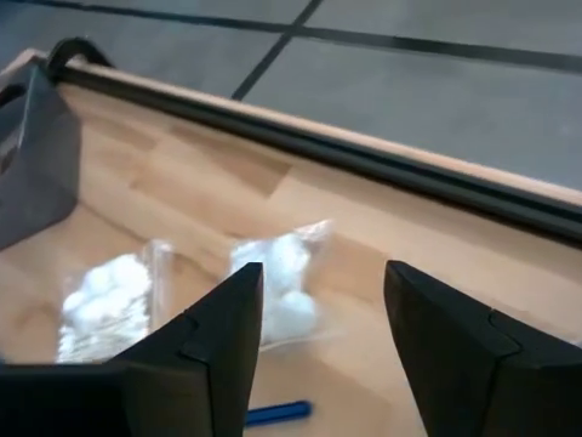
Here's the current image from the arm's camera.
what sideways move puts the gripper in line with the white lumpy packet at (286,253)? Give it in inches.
0.6 in to the left.
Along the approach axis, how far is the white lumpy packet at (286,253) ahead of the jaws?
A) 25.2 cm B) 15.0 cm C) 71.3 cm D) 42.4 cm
B)
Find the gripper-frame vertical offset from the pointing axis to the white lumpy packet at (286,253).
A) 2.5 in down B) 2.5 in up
A)
